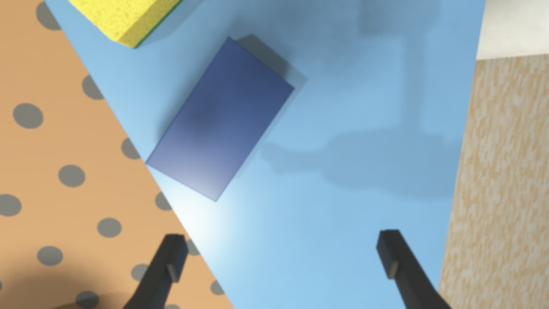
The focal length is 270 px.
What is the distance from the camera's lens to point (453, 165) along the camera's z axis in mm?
257

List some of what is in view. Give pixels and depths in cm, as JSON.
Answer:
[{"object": "block", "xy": [220, 121], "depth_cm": 17.0}]

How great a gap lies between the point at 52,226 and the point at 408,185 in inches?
11.37

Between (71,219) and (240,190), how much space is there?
12.2 cm

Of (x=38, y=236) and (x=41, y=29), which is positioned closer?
(x=41, y=29)

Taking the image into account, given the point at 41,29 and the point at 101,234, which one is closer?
the point at 41,29

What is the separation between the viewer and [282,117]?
21.1 centimetres

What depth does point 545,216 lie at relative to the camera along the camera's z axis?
3.986ft

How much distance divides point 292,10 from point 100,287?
0.255 m

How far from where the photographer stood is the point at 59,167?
0.187 metres

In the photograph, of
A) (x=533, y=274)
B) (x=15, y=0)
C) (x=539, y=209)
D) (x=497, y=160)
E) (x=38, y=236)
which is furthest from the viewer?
(x=533, y=274)

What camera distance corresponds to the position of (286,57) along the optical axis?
7.89 inches

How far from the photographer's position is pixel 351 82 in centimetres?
21.6

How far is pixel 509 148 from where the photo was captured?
1077 millimetres

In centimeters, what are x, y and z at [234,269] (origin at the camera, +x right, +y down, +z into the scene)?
(-3.4, 9.9, 23.5)

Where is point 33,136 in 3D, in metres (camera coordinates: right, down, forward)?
(-0.158, -0.012, 0.179)

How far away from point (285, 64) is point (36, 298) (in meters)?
0.256

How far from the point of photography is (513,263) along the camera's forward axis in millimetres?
1247
